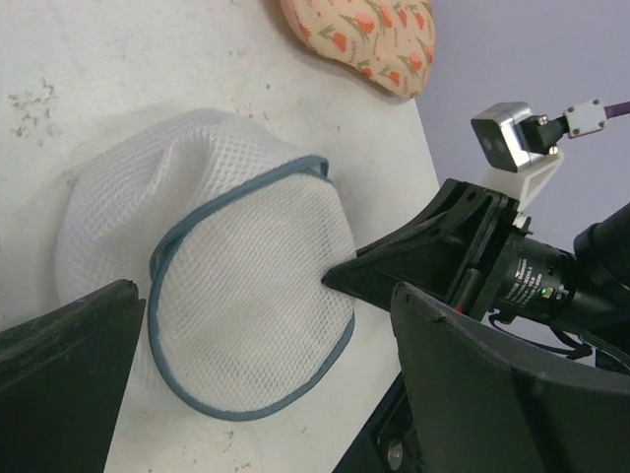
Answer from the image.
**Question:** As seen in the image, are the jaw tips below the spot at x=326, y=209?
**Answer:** Yes.

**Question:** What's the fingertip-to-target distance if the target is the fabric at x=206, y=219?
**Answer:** My estimate: 3.1 in.

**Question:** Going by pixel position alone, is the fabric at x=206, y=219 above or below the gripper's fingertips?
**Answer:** The fabric at x=206, y=219 appears above the gripper's fingertips in the camera image.

